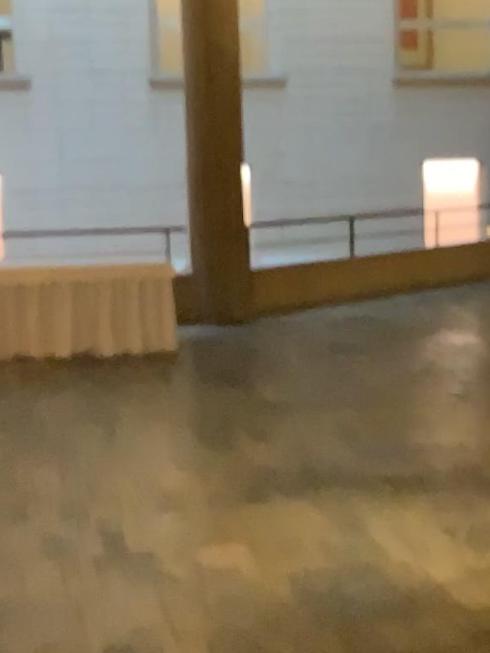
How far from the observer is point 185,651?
4131 millimetres

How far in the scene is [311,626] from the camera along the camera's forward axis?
170 inches

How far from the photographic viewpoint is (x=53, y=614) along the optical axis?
14.8 ft

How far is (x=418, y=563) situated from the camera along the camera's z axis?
4.89 m
